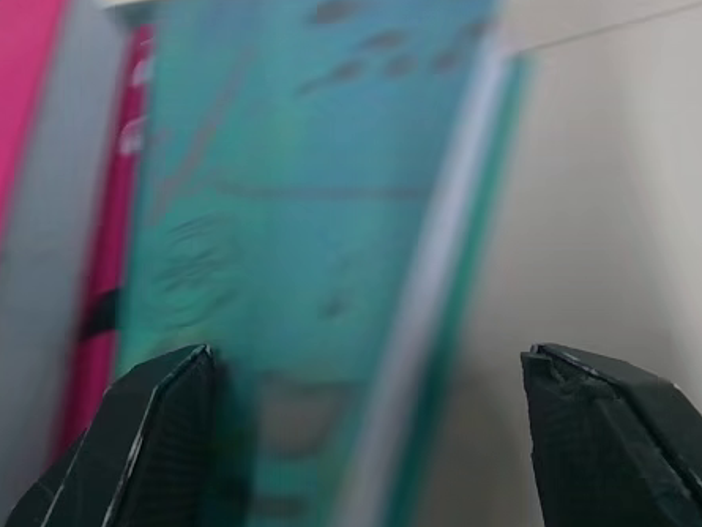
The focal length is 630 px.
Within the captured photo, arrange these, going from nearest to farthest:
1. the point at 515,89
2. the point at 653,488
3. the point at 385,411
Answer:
1. the point at 653,488
2. the point at 385,411
3. the point at 515,89

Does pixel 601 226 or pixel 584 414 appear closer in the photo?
pixel 584 414

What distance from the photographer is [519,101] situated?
0.132 m

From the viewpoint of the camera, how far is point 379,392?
9.2 cm

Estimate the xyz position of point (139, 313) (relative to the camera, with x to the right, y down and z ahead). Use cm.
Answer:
(-3.9, 0.9, 11.1)

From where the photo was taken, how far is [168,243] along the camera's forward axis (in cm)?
11.7

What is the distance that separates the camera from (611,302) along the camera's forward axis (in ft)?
0.349

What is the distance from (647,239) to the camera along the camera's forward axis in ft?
0.371

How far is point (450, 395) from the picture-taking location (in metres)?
0.102

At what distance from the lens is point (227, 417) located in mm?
97

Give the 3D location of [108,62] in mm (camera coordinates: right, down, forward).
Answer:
(-56, -46, 142)

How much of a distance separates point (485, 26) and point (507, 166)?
2.8 centimetres

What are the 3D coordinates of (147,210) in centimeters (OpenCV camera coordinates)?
(-4.1, -1.1, 12.4)

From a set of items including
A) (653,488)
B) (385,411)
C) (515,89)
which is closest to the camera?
(653,488)

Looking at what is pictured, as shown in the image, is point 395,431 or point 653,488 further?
point 395,431

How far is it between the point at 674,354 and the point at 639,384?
24 millimetres

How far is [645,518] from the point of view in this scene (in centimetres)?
6.4

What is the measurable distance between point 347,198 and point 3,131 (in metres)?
0.066

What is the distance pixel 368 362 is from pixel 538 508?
1.25 inches

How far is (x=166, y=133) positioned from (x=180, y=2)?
0.145 feet

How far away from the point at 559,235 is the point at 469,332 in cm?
2.6

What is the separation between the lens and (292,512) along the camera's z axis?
86mm
